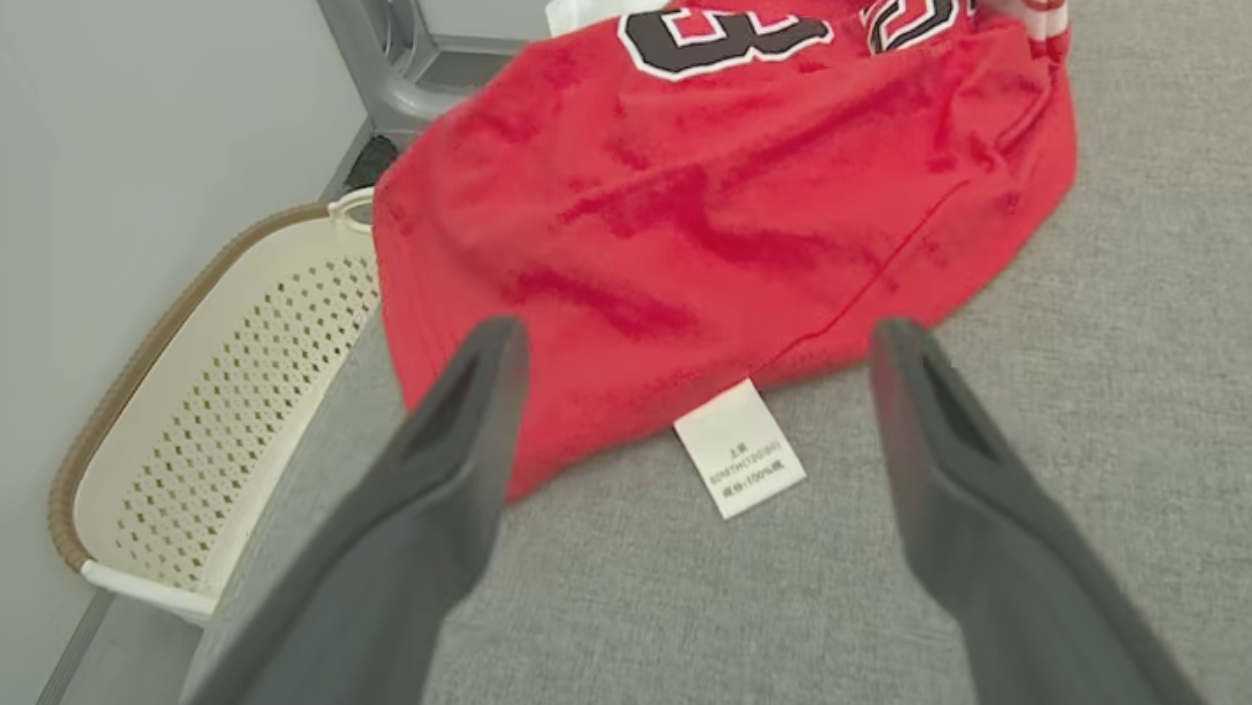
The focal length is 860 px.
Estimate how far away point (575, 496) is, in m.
0.244
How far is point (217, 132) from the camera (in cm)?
63.3
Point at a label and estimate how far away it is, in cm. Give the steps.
Position in the image: (742, 447)
Opposite edges: (712, 399), (766, 498)
Size in the image = sqrt((766 - 712)^2 + (498 - 399)^2) = 113 px
Physical size ≈ 3.1 cm
Depth = focal length * physical size / size in the image = 860 * 3.1 / 113 = 23.6 cm
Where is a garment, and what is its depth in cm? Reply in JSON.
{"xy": [721, 185], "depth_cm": 26.5}
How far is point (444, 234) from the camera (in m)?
0.320
